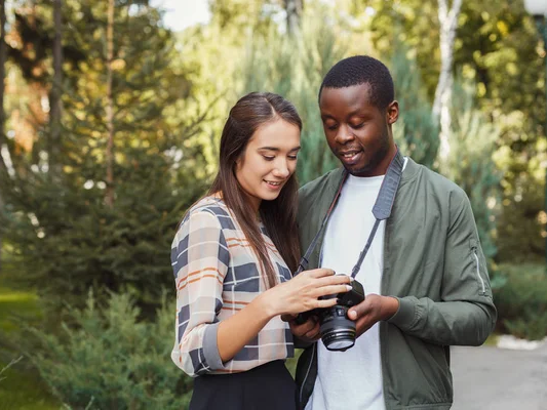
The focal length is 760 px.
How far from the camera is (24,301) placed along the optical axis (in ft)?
49.8

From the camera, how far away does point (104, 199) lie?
7.78 m

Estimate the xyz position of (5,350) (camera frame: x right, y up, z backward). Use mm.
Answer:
(-2648, -1436, -7608)

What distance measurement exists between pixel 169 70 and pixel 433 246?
267 inches

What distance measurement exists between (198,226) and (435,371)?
2.94 feet

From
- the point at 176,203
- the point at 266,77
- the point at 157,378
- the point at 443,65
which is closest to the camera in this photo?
the point at 157,378

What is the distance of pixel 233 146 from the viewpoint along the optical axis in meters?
2.50

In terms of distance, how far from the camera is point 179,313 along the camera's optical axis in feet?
7.40

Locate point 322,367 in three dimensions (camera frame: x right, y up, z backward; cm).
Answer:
(17, -54, -256)

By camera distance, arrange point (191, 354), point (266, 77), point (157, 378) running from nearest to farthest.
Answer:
point (191, 354)
point (157, 378)
point (266, 77)

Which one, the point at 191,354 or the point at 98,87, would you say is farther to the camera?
the point at 98,87

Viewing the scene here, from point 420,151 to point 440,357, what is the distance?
23.2 ft

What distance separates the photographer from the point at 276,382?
2.44 m

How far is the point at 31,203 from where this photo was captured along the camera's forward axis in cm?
763

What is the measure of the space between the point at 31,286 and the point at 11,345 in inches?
29.3

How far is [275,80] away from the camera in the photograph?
29.8ft

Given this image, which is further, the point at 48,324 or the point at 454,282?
the point at 48,324

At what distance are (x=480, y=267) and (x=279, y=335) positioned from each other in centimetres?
67

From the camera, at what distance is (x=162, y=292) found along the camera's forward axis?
25.2ft

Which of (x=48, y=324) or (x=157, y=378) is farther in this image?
(x=48, y=324)

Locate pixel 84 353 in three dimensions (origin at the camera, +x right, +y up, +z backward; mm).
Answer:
(-1410, -1107, -5735)

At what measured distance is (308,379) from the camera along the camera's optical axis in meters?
2.59

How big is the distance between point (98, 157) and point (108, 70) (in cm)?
92
